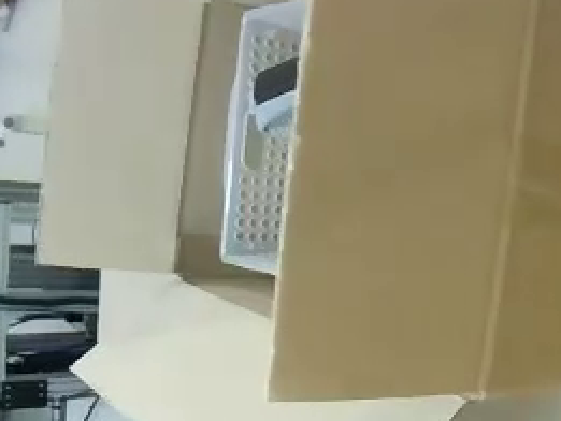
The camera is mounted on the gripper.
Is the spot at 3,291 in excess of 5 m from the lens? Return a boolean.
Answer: False
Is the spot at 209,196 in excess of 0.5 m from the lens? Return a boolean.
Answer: True
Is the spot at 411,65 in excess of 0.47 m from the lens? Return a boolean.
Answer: False
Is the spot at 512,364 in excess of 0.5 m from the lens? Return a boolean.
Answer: False
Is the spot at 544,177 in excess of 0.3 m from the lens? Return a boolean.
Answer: True
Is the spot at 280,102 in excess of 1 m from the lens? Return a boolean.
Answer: False
